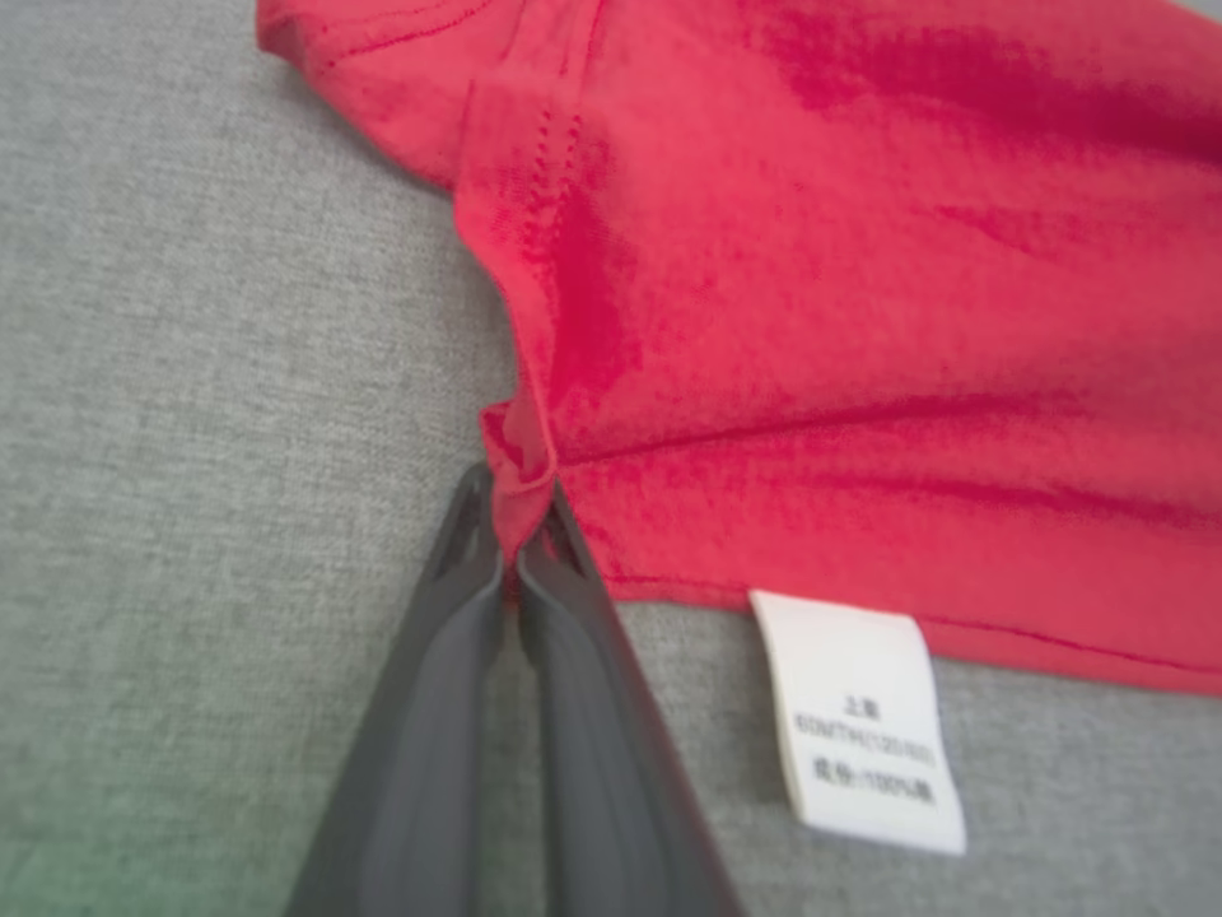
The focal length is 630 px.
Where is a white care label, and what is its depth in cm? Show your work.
Pixel: (857, 720)
Endpoints: (838, 605), (882, 842)
Size in pixels = √((882 − 838)² + (842 − 605)²) = 241 px
True size ≈ 3.2 cm
Distance from the camera = focal length × true size / size in pixels = 630 × 3.2 / 241 = 8.4 cm
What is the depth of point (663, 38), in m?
0.133
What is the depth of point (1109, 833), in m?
0.094
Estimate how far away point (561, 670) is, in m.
0.068
